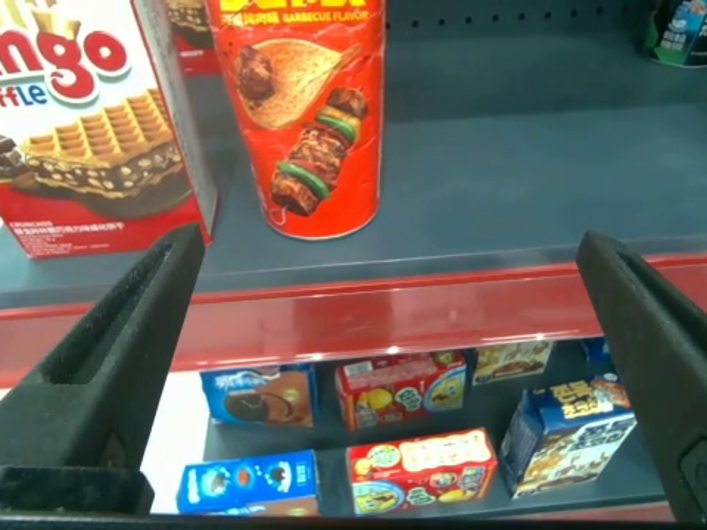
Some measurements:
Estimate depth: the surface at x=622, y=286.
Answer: I'd estimate 10.5 centimetres.
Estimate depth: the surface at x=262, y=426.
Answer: I'd estimate 59.2 centimetres.
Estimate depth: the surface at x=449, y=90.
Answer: I'd estimate 35.8 centimetres.
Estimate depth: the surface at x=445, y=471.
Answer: I'd estimate 48.8 centimetres.
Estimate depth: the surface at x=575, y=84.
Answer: I'd estimate 36.3 centimetres.
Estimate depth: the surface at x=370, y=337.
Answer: I'd estimate 23.4 centimetres.
